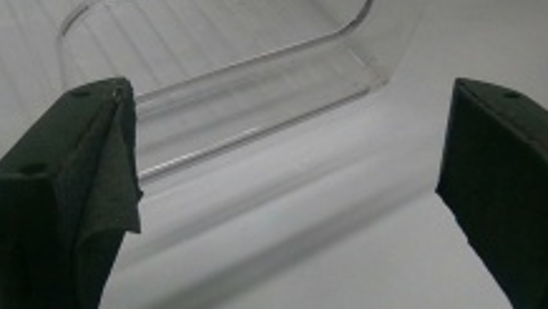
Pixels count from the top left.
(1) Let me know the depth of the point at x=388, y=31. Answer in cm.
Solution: 17.7 cm.
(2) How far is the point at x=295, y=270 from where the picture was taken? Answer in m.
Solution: 0.155 m.
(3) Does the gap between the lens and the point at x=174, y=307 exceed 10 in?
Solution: No.
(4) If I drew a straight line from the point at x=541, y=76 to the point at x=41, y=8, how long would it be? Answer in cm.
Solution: 20.3 cm.
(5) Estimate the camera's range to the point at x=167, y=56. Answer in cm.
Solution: 19.3 cm.
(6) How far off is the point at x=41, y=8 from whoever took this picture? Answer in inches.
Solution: 3.7 in.
